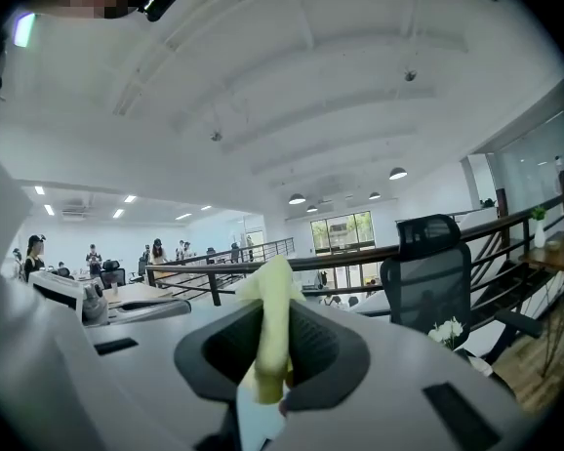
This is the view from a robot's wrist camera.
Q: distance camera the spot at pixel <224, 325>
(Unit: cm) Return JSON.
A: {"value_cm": 6.3}
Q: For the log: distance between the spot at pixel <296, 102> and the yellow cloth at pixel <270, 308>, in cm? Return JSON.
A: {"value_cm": 344.4}
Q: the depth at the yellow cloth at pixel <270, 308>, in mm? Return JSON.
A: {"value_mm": 93}
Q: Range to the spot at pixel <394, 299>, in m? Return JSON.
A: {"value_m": 0.525}
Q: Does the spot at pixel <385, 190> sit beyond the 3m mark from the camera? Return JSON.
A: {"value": true}
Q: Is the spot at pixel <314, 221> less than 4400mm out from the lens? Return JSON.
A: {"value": false}
